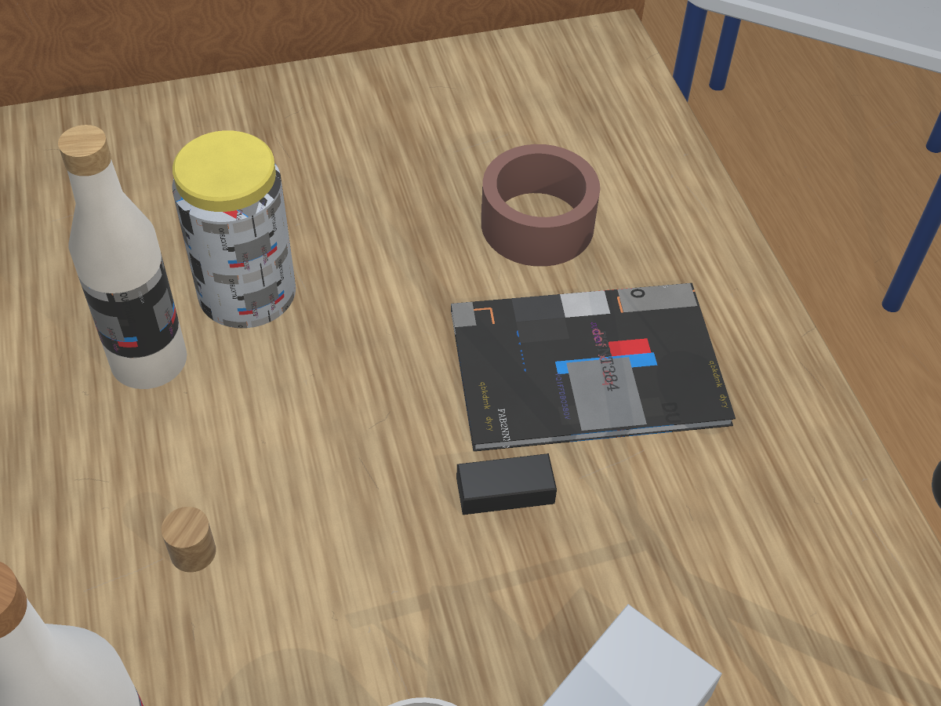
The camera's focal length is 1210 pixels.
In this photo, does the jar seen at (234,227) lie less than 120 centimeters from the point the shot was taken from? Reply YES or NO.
YES
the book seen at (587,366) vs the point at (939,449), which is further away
point at (939,449)
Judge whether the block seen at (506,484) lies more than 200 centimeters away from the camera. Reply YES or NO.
NO
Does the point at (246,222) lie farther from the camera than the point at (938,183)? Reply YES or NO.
NO
